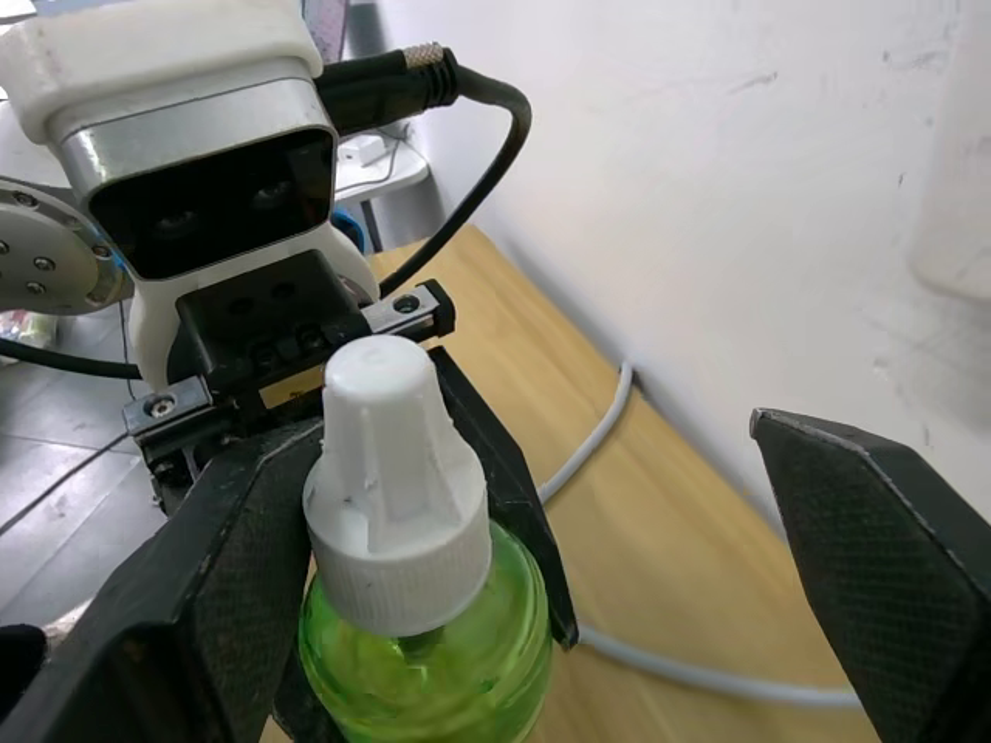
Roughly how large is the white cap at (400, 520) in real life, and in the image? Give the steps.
Real size ≈ 4.3 cm
Edge pixels: (357, 339), (426, 629)
Size in the image = sqrt((426 - 357)^2 + (629 - 339)^2) = 298 px
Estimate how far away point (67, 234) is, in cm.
21.0
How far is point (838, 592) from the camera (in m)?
0.08
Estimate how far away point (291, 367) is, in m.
0.13
